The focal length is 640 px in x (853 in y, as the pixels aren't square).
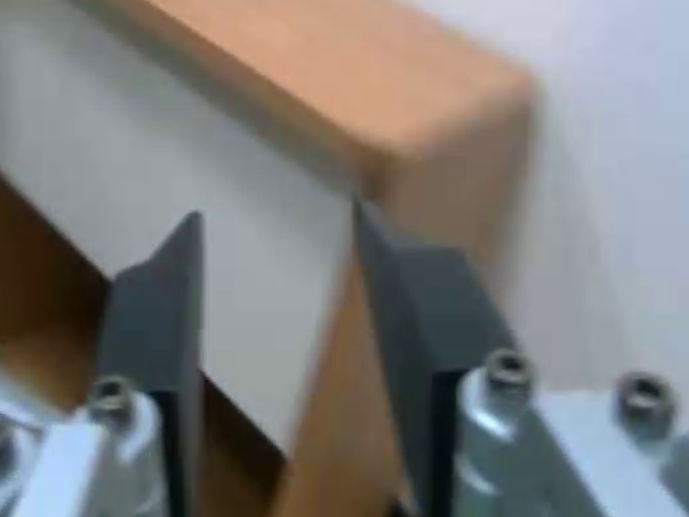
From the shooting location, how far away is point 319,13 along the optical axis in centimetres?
50.5

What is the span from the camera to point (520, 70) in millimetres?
612

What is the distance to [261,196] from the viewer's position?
376 millimetres

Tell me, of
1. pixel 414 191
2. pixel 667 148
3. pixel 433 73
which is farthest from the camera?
pixel 667 148

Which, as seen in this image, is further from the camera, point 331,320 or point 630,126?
point 630,126

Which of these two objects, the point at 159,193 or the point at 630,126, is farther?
the point at 630,126

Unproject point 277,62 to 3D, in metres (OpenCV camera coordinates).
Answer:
(-0.039, -0.084, 0.362)

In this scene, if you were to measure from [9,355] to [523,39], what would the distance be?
0.577m

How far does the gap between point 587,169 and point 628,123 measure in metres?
0.045

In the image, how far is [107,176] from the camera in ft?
1.443

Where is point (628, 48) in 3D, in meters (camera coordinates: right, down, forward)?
(0.243, -0.139, 0.594)

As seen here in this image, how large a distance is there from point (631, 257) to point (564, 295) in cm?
6.6

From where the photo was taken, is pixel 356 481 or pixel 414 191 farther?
pixel 356 481

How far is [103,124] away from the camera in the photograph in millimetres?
427

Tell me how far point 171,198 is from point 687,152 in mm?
442

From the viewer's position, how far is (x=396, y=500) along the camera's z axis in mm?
809

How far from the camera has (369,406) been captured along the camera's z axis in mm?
502

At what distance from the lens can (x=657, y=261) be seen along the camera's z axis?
2.050 feet

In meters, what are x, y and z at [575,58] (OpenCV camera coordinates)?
(0.207, -0.138, 0.615)

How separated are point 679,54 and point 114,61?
0.464 metres

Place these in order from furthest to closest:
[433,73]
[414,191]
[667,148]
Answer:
[667,148] → [433,73] → [414,191]

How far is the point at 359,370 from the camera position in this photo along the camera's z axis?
16.73 inches

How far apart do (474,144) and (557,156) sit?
0.212 metres
